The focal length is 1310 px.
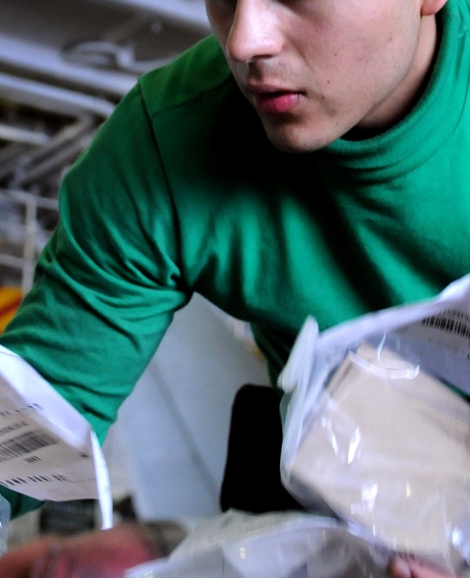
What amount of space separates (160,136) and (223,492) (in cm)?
36

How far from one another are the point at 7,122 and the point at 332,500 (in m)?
7.35

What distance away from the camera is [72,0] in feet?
21.8

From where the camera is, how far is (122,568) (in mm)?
4652

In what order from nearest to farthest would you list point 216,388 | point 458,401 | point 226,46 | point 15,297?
point 458,401, point 226,46, point 216,388, point 15,297

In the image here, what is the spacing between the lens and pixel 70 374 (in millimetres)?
1225

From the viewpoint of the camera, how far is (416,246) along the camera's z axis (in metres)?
1.14

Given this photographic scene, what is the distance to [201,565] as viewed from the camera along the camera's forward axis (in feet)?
2.54

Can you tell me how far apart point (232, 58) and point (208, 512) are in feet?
6.58

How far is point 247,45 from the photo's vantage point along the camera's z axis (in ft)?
3.29

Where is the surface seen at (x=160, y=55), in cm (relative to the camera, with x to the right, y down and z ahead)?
(-40, -127, 709)

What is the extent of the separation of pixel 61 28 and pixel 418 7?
5.99 meters

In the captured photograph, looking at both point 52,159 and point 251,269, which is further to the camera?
point 52,159

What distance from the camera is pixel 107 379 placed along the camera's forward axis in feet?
4.08

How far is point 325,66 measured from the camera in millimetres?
1038

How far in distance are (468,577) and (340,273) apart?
47 cm

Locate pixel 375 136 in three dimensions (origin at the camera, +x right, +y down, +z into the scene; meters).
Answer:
(0.12, -0.13, 1.13)

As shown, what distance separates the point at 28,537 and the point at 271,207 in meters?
6.20

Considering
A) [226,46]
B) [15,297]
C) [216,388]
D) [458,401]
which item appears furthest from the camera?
[15,297]

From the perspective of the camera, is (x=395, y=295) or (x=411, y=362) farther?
(x=395, y=295)

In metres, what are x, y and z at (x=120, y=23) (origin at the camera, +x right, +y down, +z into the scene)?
(-0.61, -1.40, 6.88)

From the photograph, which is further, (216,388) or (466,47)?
(216,388)

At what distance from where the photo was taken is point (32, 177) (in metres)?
8.13
